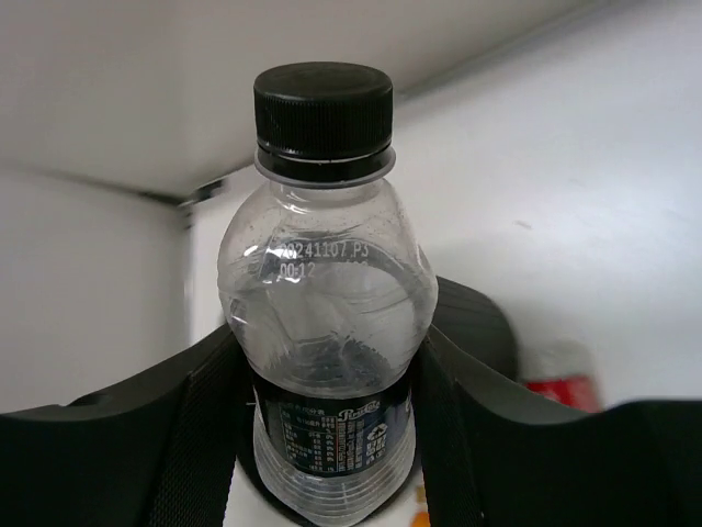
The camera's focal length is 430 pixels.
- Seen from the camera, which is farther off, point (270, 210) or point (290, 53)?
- Point (290, 53), I'd say.
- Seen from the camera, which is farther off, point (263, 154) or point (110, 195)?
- Point (110, 195), I'd say.
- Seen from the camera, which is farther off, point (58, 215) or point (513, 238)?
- Point (58, 215), I'd say.
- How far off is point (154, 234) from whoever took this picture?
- 985 millimetres.
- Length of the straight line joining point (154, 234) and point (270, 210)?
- Approximately 992 millimetres.
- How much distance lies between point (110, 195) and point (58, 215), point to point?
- Best guess: 114 millimetres.
